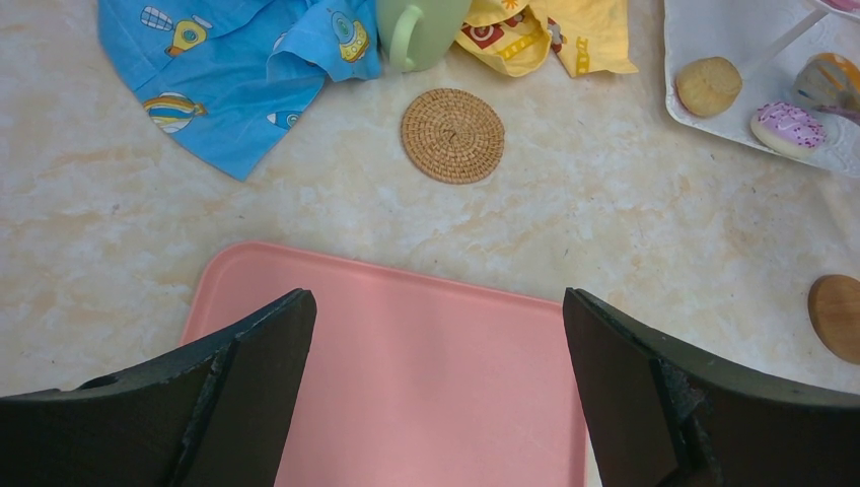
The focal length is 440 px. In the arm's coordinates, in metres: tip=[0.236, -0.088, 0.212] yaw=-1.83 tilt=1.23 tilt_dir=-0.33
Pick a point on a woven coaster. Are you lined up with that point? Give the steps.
Woven coaster: at (452, 129)
Spot straight below the gripper: (384, 358)
Gap right in the image ≈ 0.052 m
Gap up in the image ≈ 0.206 m
Image right, in the arm's axes = (cos(yaw), sin(yaw)) = (cos(-1.83), sin(-1.83)) = (-0.256, -0.967)
Image up, in the arm's axes = (-sin(yaw), cos(yaw)) = (0.967, -0.256)
Move = gap right · image right + gap up · image up = 0.052 · (-0.256, -0.967) + 0.206 · (0.967, -0.256) = (0.186, -0.103) m
Target = tip + move = (0.236, -0.088) + (0.186, -0.103) = (0.422, -0.191) m
Distance to move = √(0.186² + (-0.103)²) = 0.213 m
Lined up (within 0.02 m)? 0.213 ≥ 0.02, so no
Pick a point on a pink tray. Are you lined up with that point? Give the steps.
Pink tray: at (437, 406)
Spot straight below the gripper: (384, 358)
Gap right in the image ≈ 0.041 m
Gap up in the image ≈ -0.035 m
Image right, in the arm's axes = (cos(yaw), sin(yaw)) = (cos(-1.83), sin(-1.83)) = (-0.256, -0.967)
Image up, in the arm's axes = (-sin(yaw), cos(yaw)) = (0.967, -0.256)
Move = gap right · image right + gap up · image up = 0.041 · (-0.256, -0.967) + (-0.035) · (0.967, -0.256) = (-0.044, -0.031) m
Target = tip + move = (0.236, -0.088) + (-0.044, -0.031) = (0.192, -0.119) m
Distance to move = √((-0.044)² + (-0.031)²) = 0.054 m
Lined up (within 0.02 m)? 0.054 ≥ 0.02, so no
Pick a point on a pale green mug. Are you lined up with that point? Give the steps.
Pale green mug: at (419, 22)
Spot straight below the gripper: (384, 358)
Gap right in the image ≈ 0.008 m
Gap up in the image ≈ 0.252 m
Image right, in the arm's axes = (cos(yaw), sin(yaw)) = (cos(-1.83), sin(-1.83)) = (-0.256, -0.967)
Image up, in the arm's axes = (-sin(yaw), cos(yaw)) = (0.967, -0.256)
Move = gap right · image right + gap up · image up = 0.008 · (-0.256, -0.967) + 0.252 · (0.967, -0.256) = (0.242, -0.072) m
Target = tip + move = (0.236, -0.088) + (0.242, -0.072) = (0.478, -0.160) m
Distance to move = √(0.242² + (-0.072)²) = 0.252 m
Lined up (within 0.02 m)? 0.252 ≥ 0.02, so no
